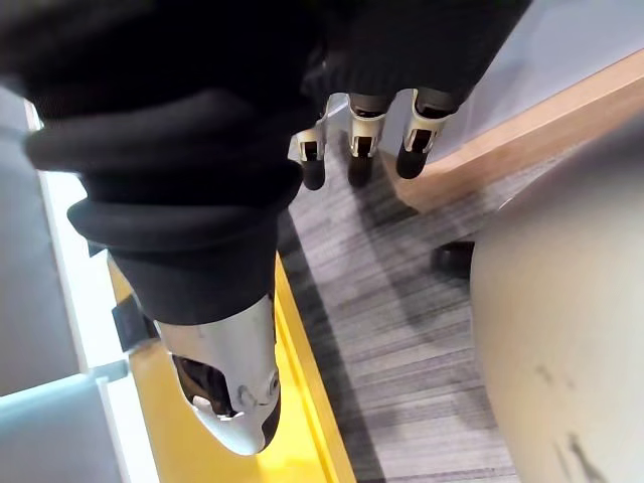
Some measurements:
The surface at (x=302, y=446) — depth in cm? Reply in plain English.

About 50 cm from the camera.

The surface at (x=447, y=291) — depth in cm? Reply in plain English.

About 59 cm from the camera.

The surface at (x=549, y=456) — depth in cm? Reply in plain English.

About 9 cm from the camera.

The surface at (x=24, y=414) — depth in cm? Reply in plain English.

About 78 cm from the camera.

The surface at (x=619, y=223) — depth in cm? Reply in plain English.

About 9 cm from the camera.

